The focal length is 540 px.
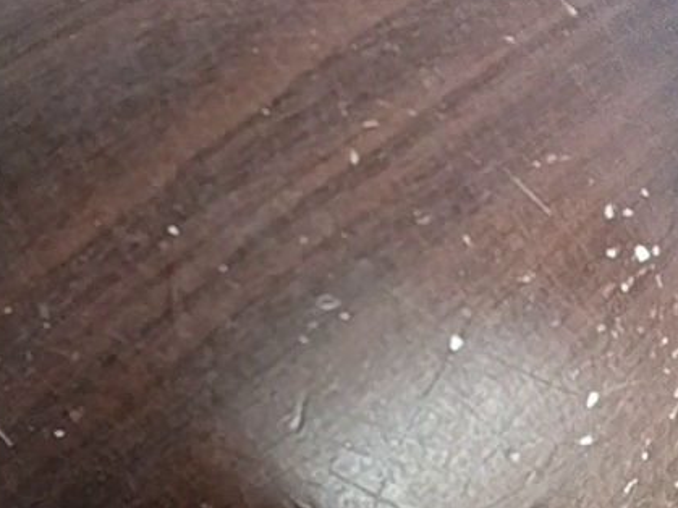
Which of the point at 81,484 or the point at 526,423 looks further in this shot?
the point at 526,423

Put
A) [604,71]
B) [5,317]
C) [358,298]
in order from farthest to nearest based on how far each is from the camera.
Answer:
[604,71], [358,298], [5,317]

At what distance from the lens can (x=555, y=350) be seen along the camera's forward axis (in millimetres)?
113

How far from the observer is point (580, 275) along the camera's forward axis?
4.61 inches

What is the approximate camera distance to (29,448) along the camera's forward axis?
0.254ft

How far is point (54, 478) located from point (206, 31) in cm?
8.4

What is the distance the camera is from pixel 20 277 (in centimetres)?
8.0

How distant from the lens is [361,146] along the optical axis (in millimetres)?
102

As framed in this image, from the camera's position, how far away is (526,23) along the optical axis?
4.72 inches

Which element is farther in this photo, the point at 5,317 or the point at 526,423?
the point at 526,423

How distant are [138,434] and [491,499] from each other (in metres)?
0.07

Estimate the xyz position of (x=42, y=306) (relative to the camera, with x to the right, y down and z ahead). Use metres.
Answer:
(-0.049, 0.008, 0.081)

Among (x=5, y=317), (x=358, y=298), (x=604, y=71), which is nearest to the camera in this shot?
(x=5, y=317)

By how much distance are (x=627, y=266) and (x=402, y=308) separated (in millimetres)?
64

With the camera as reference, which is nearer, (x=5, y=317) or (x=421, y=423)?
(x=5, y=317)

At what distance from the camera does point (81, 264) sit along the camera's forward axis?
0.275ft

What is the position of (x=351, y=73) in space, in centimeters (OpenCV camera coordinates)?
(0.3, -3.5, 10.3)

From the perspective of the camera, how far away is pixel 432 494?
0.329ft

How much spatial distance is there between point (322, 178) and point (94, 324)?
48 mm

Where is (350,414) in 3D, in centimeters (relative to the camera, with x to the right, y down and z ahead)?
(0.2, 2.9, 9.6)

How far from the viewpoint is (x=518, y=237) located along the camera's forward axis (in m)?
0.11

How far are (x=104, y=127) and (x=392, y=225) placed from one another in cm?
5.5

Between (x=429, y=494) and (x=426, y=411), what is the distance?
17mm
